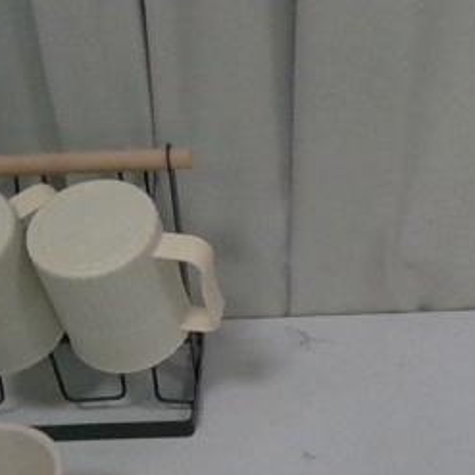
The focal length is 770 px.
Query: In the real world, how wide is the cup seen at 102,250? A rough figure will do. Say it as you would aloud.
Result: nine centimetres
